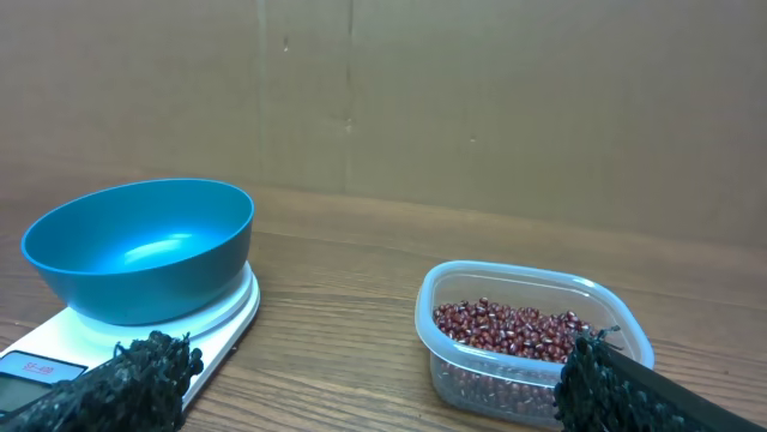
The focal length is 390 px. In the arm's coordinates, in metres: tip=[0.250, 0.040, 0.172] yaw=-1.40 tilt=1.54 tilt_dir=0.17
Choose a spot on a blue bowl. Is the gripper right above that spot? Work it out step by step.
Blue bowl: at (137, 251)
Where the gripper would land: below the image
Offset right in the image ~ -0.230 m
Offset up in the image ~ 0.249 m
Image right, in the arm's axes = (cos(yaw), sin(yaw)) = (cos(-1.40), sin(-1.40)) = (0.170, -0.985)
Image up, in the arm's axes = (-sin(yaw), cos(yaw)) = (0.985, 0.170)
Move = offset right * image right + offset up * image up = -0.230 * (0.170, -0.985) + 0.249 * (0.985, 0.170) = (0.206, 0.269) m
Goal = tip + move = (0.250, 0.040) + (0.206, 0.269) = (0.456, 0.309) m
Length of the move = sqrt(0.206**2 + 0.269**2) = 0.339 m
Lined up (within 0.02 m)? 0.339 >= 0.02, so no
